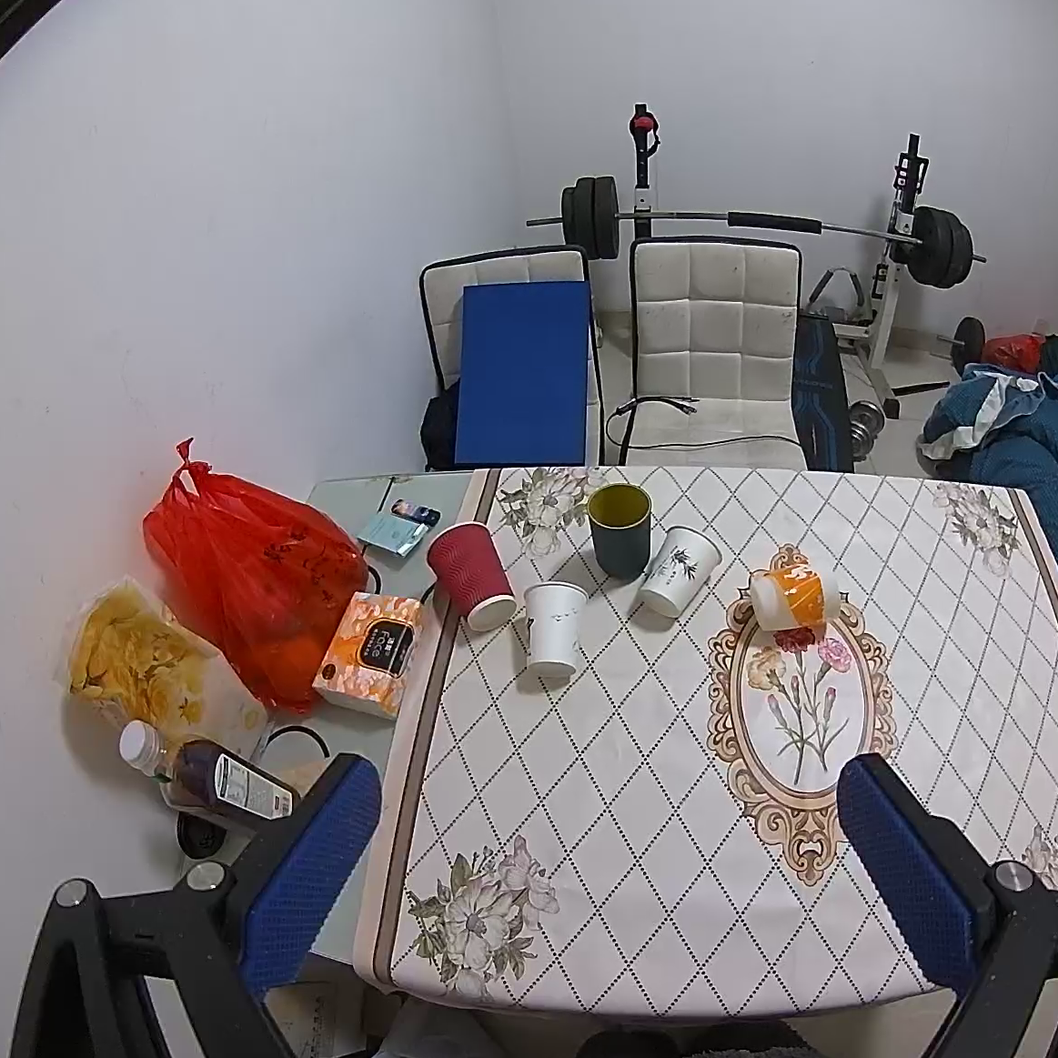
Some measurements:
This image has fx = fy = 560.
For the orange tissue box versus the chips bag located at 129,659, the deeper object is the orange tissue box.
For the white leaf-print cup located at 680,572 versus the bottle, the deeper object is the white leaf-print cup.
The white leaf-print cup located at 680,572 is approximately 6 cm in width.
Seen from the camera, the red ribbed cup located at 471,572 lies at a depth of 61 cm.
In the real world, the longest dimension of the red ribbed cup located at 471,572 is about 13 cm.
